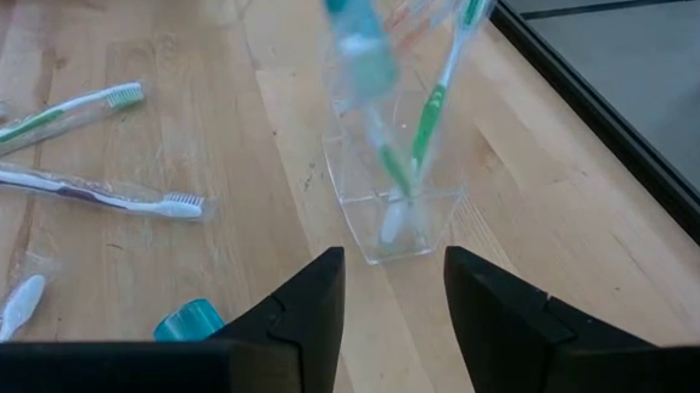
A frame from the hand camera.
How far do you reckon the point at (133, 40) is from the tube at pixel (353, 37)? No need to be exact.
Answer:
34 cm
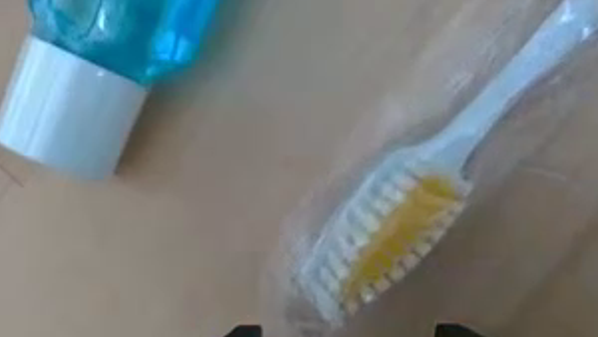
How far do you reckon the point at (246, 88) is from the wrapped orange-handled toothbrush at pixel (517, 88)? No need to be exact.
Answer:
5 cm
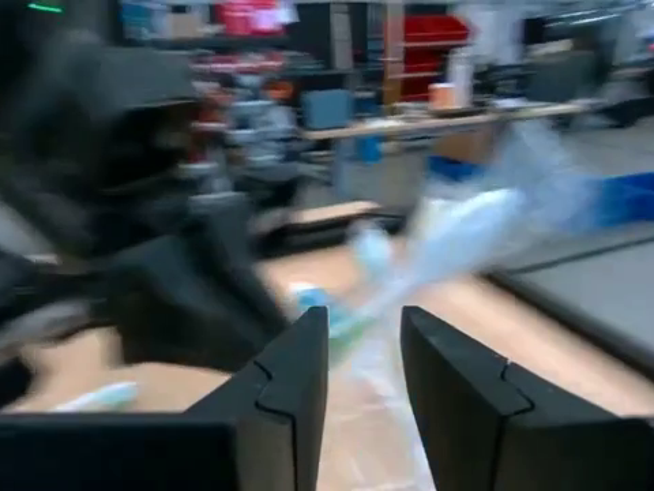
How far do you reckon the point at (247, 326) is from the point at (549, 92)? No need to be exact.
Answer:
402 cm
